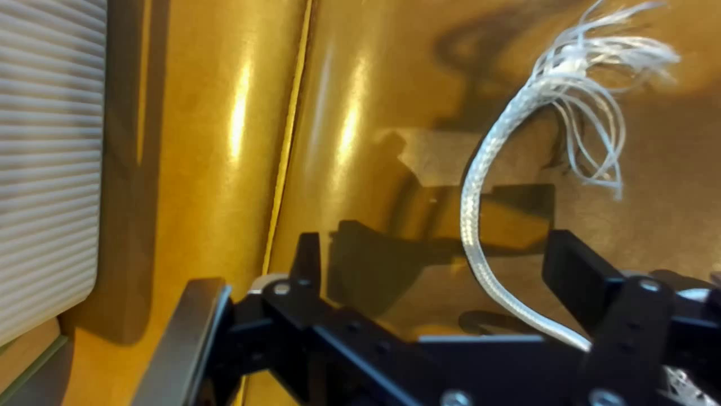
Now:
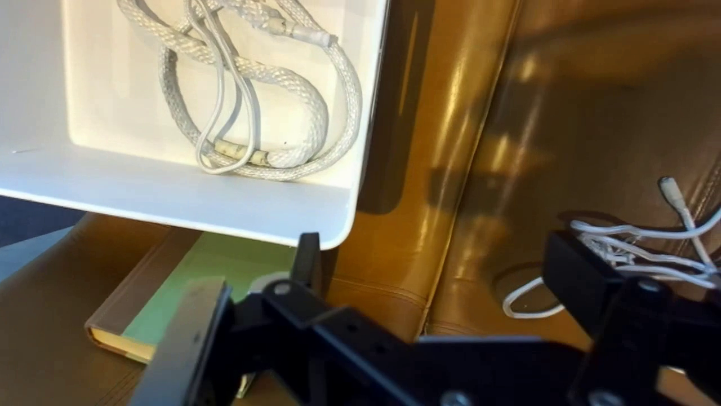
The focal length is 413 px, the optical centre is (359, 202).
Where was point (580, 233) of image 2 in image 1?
hidden
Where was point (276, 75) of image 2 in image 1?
out of view
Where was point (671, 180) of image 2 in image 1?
hidden
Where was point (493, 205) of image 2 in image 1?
hidden
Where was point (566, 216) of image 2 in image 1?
hidden
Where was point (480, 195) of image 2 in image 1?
hidden
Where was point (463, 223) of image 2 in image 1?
hidden
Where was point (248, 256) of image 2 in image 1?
out of view
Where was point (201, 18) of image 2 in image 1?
out of view
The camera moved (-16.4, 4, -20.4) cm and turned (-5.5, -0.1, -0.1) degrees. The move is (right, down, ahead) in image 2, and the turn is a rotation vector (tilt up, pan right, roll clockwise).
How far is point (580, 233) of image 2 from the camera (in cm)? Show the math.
Same point in image 1: hidden, so can't triangulate
Estimated depth ≈ 41.1 cm
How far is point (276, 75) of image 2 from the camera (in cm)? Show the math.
Same point in image 1: out of view, so can't triangulate
Estimated depth ≈ 43.2 cm
